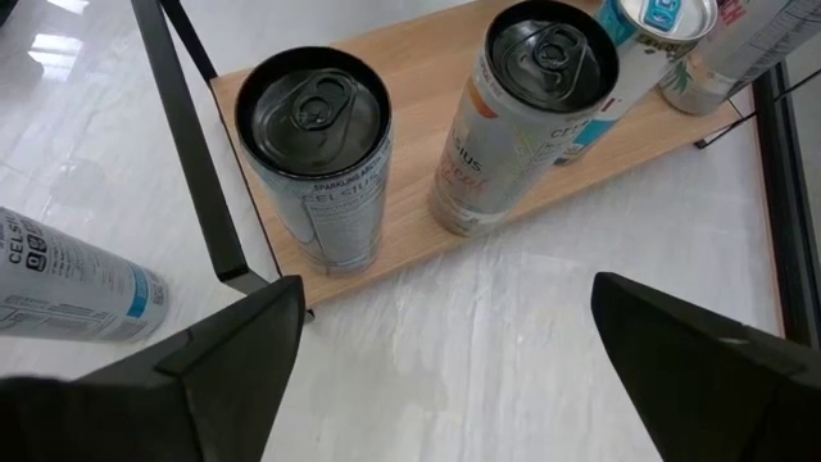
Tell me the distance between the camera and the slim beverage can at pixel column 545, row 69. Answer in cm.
Approx. 16.2 cm
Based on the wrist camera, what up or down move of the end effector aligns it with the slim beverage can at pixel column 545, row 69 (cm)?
5.8 cm up
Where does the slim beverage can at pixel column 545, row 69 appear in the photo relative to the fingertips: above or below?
Above
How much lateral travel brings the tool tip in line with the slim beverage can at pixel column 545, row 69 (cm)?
4.2 cm to the right
